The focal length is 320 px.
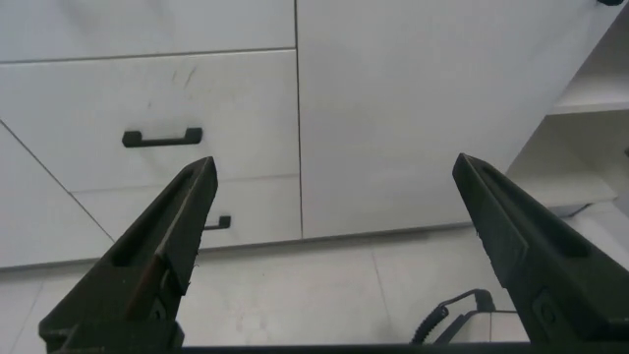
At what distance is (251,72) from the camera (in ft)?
1.255

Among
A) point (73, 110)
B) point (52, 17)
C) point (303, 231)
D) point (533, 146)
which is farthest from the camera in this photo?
point (533, 146)

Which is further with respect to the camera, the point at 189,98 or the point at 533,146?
the point at 533,146

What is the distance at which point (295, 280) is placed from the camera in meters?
0.742

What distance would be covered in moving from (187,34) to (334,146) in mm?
251

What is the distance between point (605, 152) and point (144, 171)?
1.017m

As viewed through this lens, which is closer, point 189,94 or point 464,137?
point 189,94

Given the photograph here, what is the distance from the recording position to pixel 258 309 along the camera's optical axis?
70.3cm

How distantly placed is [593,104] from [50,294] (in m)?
1.156

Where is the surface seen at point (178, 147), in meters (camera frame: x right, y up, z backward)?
(-0.193, 0.048, -0.459)

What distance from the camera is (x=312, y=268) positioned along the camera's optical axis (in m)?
0.758

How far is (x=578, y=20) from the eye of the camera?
0.386 metres

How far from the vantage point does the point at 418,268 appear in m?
0.760

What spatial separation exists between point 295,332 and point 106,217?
43.2 centimetres

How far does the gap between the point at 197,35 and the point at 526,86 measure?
0.446 meters

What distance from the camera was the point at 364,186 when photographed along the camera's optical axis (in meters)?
0.585

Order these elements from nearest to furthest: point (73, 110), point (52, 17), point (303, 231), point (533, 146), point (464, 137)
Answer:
1. point (52, 17)
2. point (73, 110)
3. point (464, 137)
4. point (303, 231)
5. point (533, 146)

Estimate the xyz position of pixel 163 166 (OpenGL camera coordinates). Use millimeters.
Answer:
(-226, 22, -483)

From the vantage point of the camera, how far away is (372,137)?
0.491 metres

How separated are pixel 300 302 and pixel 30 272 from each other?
63.1 centimetres

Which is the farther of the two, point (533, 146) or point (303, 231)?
point (533, 146)

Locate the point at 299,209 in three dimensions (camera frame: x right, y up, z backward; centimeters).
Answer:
(-2.6, -5.5, -61.6)

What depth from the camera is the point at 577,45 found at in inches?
16.34
